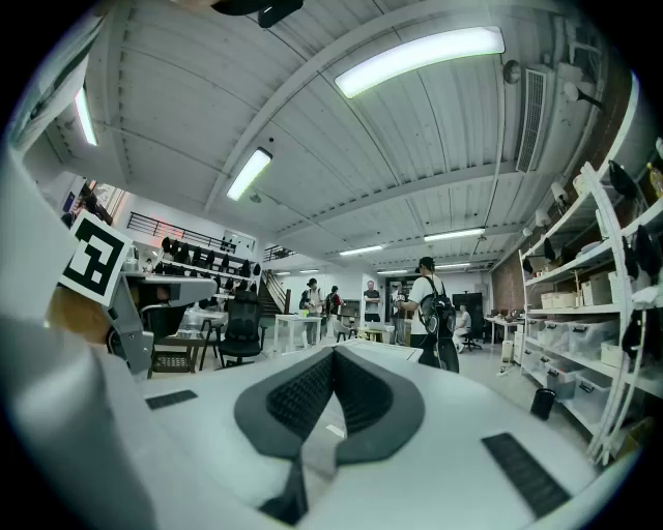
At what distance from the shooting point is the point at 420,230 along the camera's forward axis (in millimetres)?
3381

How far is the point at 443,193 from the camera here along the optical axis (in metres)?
2.145

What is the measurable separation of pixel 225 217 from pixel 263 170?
1.970m

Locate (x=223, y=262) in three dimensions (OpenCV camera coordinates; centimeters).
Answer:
(-219.6, -13.9, 269.6)

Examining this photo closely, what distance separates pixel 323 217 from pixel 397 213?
59.36 inches

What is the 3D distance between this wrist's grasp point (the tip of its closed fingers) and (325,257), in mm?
5291

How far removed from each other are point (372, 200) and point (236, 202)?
2739 millimetres

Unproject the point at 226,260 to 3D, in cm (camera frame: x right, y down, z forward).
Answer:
(-214.8, -18.1, 273.3)

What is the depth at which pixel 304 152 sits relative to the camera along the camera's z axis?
175.3 centimetres

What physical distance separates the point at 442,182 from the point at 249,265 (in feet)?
12.504

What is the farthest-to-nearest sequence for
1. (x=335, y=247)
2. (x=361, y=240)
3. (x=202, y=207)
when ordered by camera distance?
(x=335, y=247) > (x=361, y=240) > (x=202, y=207)

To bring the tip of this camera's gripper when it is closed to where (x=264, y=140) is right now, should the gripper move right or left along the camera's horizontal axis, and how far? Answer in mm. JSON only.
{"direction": "left", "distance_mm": 868}

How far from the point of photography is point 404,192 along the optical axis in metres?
2.103

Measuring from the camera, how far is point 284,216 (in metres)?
3.427

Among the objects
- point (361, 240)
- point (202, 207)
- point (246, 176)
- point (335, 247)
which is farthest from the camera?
point (335, 247)

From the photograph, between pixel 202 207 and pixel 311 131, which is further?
pixel 202 207

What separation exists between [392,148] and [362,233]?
2.463m

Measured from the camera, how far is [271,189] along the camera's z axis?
2.504 meters

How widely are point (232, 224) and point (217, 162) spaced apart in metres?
1.860

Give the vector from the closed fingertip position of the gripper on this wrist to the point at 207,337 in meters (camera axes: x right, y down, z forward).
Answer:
(-1.693, 0.865, 1.545)

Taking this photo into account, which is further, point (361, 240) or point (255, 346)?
point (361, 240)

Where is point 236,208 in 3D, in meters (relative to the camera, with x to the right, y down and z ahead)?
(-2.219, -1.380, 3.069)

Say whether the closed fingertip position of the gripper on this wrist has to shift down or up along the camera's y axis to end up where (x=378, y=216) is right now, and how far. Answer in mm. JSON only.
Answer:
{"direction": "up", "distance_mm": 1165}

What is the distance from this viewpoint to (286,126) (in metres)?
1.370

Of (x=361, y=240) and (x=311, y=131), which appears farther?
(x=361, y=240)

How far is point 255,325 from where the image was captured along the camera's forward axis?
82.63 inches

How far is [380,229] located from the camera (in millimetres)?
3678
